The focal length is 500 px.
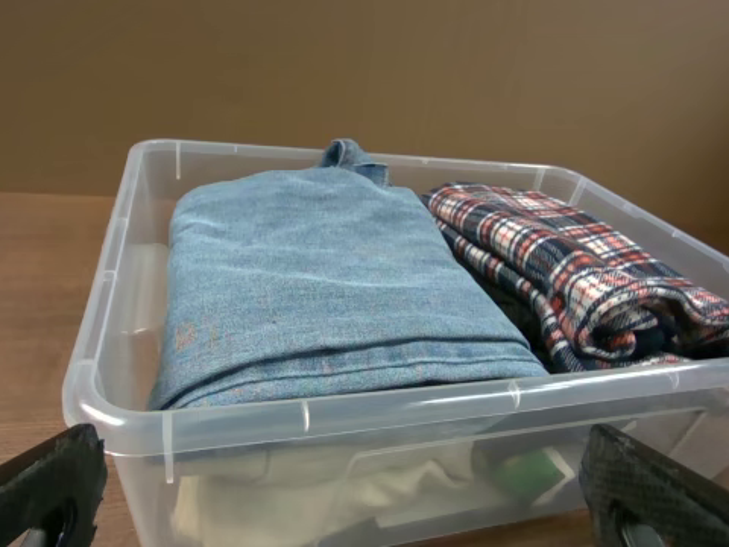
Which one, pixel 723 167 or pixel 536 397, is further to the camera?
pixel 723 167

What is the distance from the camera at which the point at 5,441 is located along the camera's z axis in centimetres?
27.8

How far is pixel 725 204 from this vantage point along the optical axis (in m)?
0.84

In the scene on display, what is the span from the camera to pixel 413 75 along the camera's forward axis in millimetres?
585

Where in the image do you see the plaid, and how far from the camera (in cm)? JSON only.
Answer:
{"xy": [590, 281], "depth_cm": 25.7}

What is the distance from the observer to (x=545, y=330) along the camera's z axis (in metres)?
0.27

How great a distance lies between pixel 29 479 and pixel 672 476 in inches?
3.75

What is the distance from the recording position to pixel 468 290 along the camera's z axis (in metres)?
0.27

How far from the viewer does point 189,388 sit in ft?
0.64

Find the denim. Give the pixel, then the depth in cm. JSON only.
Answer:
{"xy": [315, 281], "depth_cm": 24.9}

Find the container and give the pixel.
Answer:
[120, 379]

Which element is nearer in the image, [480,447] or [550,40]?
[480,447]

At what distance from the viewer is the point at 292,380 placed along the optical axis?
197 mm

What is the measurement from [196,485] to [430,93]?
538mm

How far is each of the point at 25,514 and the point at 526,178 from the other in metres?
0.46

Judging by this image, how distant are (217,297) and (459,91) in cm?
48.3

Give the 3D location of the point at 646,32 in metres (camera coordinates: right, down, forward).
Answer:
(0.354, -0.303, 0.628)

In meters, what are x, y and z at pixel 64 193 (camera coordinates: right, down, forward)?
(-0.351, -0.093, 0.561)

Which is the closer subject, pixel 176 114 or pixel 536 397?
pixel 536 397

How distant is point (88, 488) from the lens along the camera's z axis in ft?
0.29
